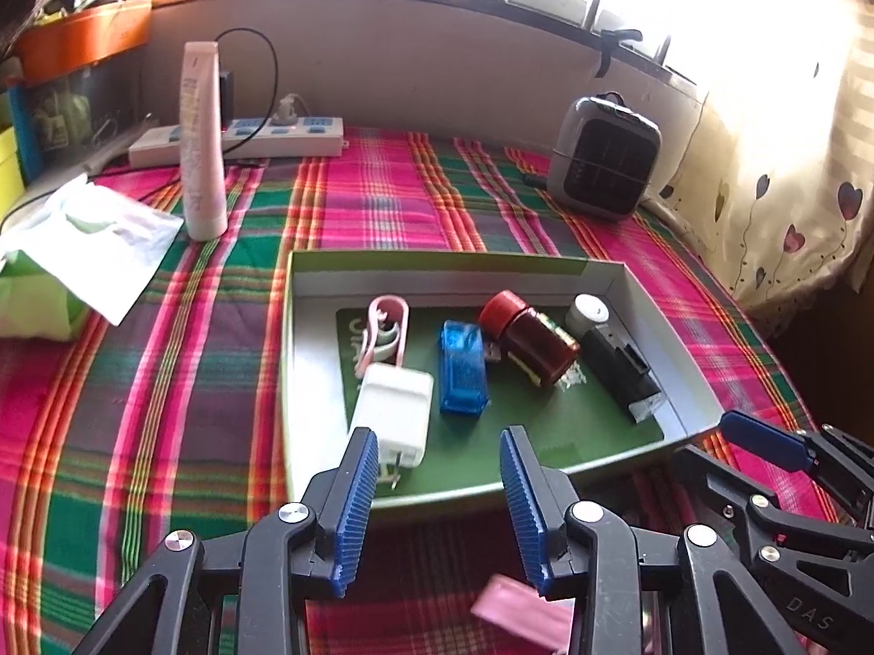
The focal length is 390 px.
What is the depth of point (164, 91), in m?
0.41
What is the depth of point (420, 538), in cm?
15.1
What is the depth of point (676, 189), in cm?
55.4
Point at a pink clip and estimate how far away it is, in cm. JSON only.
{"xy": [389, 307], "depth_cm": 21.8}
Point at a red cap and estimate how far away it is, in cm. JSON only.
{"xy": [506, 307], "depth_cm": 21.7}
